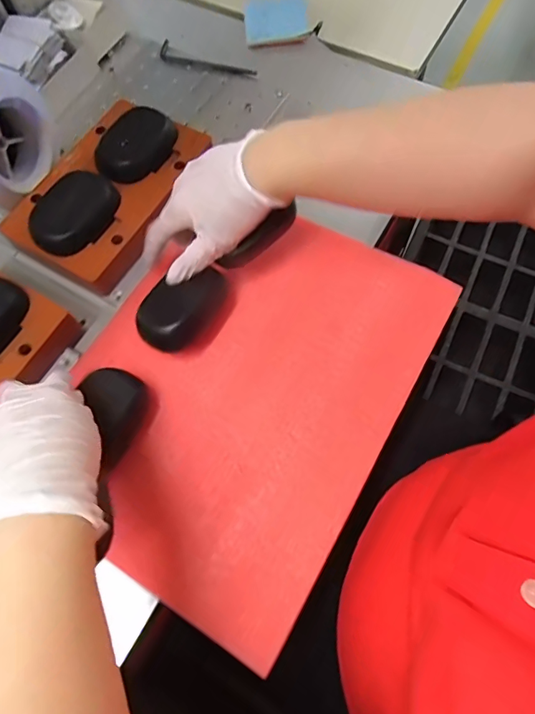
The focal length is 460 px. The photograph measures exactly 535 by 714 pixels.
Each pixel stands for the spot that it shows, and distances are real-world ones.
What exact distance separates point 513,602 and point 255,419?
8.62 inches

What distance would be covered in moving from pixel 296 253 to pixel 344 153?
0.434ft

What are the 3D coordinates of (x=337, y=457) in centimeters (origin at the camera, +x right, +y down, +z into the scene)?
(5.4, 7.8, 35.7)

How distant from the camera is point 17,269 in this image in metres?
0.45

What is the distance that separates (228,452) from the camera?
0.37 m

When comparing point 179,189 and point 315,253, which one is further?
point 315,253

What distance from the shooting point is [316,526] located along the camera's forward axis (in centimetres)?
33.5

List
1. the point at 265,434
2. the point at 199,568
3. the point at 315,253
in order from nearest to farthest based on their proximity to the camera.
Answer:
the point at 199,568
the point at 265,434
the point at 315,253

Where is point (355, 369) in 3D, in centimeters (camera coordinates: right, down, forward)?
(7.5, 1.0, 38.8)

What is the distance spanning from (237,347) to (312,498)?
0.14 metres

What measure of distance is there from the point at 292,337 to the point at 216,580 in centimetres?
20.2

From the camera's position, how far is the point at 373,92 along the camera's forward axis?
544 millimetres

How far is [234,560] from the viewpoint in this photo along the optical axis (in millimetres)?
337

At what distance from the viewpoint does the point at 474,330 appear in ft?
2.33

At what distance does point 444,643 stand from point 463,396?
0.52 m

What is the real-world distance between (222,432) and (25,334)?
0.606ft

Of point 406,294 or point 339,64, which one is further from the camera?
point 339,64

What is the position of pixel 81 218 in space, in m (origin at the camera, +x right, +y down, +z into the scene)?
(-0.169, -0.126, 0.415)

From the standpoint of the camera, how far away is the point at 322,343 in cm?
40.0

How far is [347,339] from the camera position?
399 mm

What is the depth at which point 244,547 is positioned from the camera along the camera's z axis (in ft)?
1.11

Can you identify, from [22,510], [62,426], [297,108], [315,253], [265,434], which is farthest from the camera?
[297,108]

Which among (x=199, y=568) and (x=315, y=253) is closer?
(x=199, y=568)
